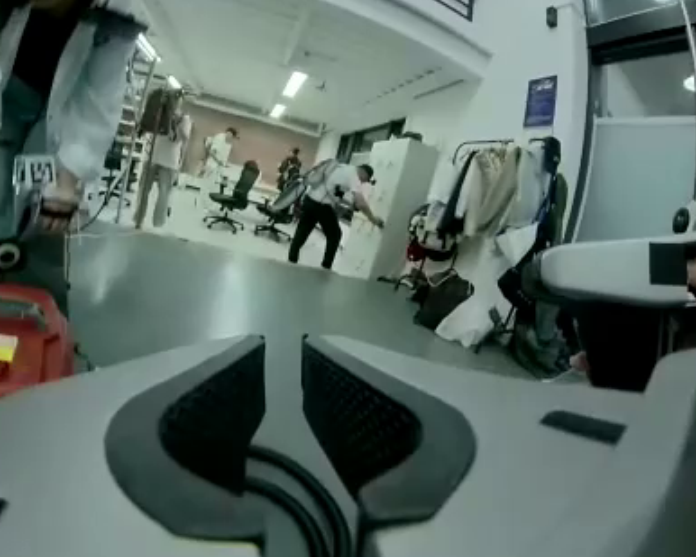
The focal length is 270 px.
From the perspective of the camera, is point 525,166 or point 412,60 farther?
point 412,60

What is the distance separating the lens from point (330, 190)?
107.53 inches

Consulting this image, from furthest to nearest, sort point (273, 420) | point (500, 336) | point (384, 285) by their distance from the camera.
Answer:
point (384, 285), point (500, 336), point (273, 420)

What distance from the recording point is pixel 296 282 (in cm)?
206.8

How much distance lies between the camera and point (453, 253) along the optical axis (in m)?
2.586

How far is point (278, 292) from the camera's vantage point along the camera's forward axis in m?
1.776

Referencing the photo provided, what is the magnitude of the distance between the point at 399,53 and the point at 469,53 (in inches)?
33.35

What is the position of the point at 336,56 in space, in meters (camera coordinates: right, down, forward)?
(-0.032, -2.872, 2.860)

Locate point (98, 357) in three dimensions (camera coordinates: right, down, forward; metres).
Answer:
(-0.802, 0.324, 0.707)

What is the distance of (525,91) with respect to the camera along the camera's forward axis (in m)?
1.905

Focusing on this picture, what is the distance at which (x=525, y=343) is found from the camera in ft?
5.872

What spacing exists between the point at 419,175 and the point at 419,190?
6.37 inches

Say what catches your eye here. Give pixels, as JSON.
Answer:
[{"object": "white coat", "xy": [92, 87]}]

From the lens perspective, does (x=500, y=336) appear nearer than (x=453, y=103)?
Yes

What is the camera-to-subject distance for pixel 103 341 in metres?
0.773

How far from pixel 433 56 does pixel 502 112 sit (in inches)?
33.82

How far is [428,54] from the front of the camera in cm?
212.5

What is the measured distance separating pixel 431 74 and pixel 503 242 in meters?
2.471
